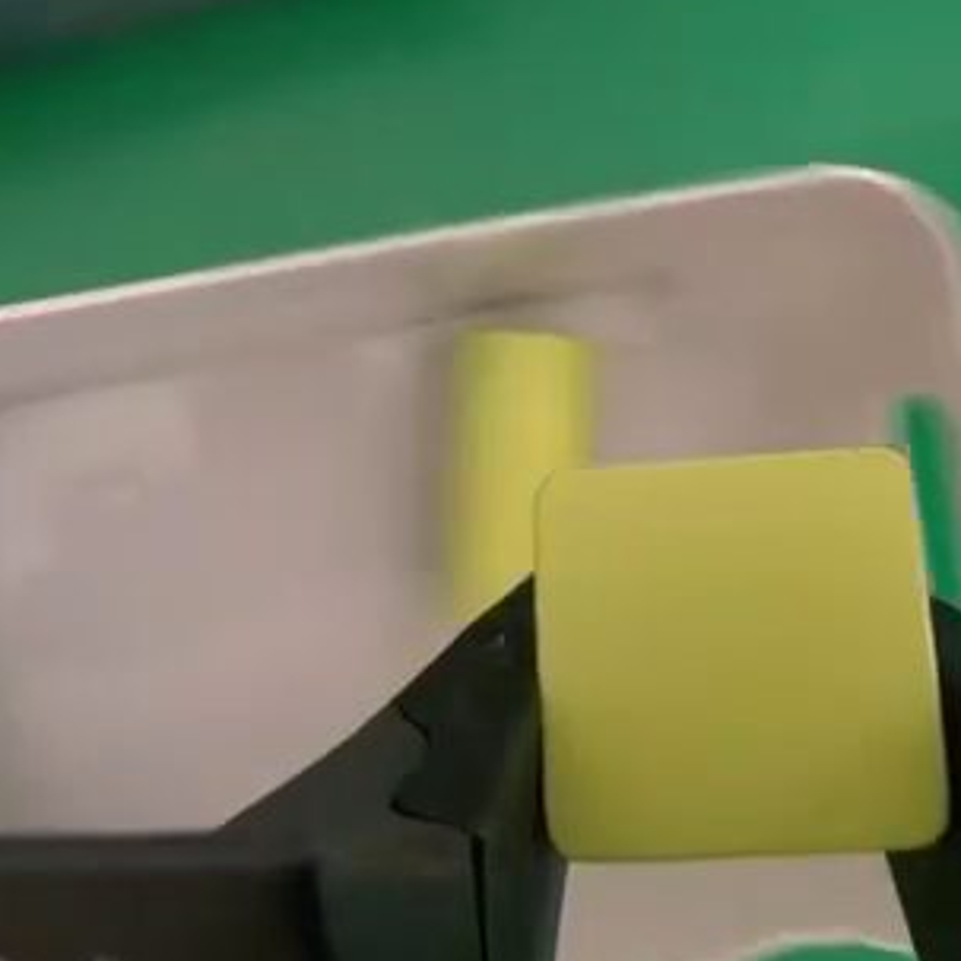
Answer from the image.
Is the yellow-green bar the wrong answer to 'which is more to the left in this image, the yellow-green bar or the yellow-green block at (737, 651)?'
Answer:
No.
If this photo were cut into a left photo and a right photo, which one, right or left, would the yellow-green block at (737, 651) mostly fit into?
Answer:
Right.
In a nearest-first ordering of the yellow-green block at (737, 651) and the yellow-green bar by distance from the camera, would placing the yellow-green bar second be correct or wrong?
Answer:
Correct.
